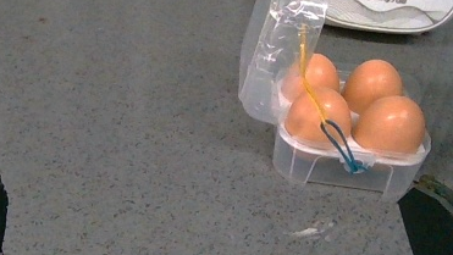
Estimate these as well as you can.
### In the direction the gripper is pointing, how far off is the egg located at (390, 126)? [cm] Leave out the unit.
17.6

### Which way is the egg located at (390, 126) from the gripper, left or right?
right

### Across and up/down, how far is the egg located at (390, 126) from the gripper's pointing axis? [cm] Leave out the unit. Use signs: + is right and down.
(13.6, 10.3)

